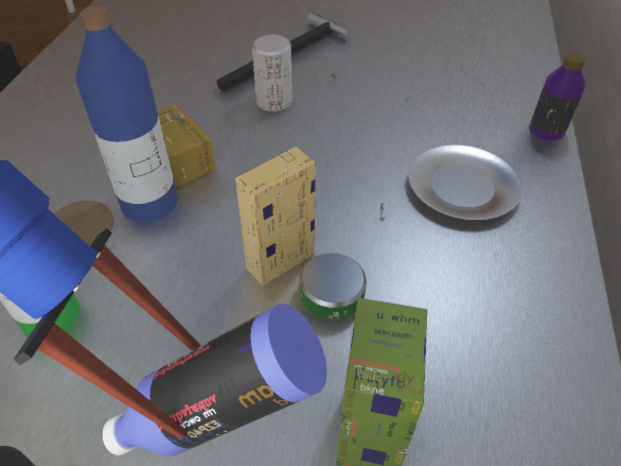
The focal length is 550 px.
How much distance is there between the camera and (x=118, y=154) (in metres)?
0.704

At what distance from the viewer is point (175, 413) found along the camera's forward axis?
38.6cm

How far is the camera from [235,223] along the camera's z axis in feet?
2.642

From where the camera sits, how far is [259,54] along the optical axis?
35.36 inches

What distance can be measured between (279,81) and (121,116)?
0.349 meters

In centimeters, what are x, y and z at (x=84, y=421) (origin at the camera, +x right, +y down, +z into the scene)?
(-25.3, 21.1, 60.8)

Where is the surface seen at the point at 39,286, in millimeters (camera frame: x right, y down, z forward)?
(-166, 33, 328)

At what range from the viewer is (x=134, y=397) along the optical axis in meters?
0.360

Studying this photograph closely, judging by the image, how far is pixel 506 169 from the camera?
2.836 feet

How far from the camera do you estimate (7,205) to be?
1.021ft

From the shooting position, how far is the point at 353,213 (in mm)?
820

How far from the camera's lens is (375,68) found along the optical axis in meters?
1.078

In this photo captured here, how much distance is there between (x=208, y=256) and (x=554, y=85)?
59.4cm

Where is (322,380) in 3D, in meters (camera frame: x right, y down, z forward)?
(0.008, 0.101, 0.383)

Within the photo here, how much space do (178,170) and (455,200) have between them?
1.389 feet
